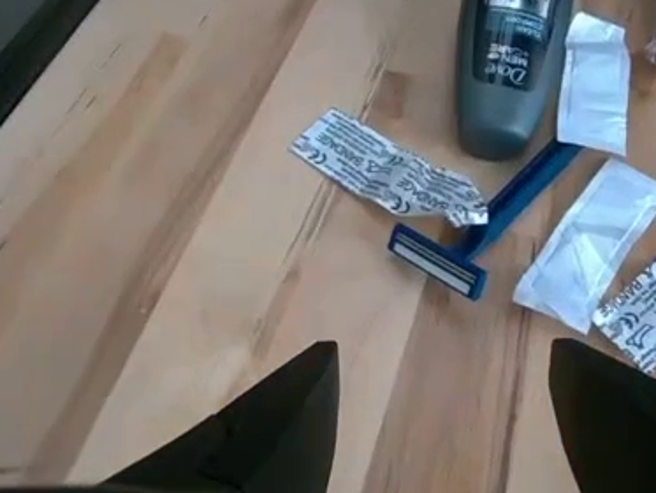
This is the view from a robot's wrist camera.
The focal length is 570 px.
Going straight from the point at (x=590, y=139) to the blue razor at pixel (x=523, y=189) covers 3.6 centimetres.
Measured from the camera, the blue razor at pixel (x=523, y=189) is 21.2 centimetres away.
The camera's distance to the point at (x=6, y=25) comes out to 30.7 centimetres.
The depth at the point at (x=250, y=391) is 8.3 centimetres.
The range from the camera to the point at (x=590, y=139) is 21.6 centimetres.
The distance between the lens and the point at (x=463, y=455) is 17.8 centimetres.
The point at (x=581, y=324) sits 18.4 centimetres from the camera.
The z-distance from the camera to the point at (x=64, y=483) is 18.3 centimetres.
